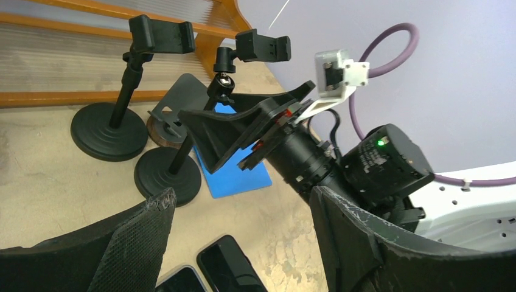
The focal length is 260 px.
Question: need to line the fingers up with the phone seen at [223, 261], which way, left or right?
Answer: left

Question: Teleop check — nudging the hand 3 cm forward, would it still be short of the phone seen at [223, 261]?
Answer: Yes

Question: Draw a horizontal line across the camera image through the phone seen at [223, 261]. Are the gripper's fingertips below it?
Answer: No

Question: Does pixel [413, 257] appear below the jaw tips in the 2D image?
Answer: Yes

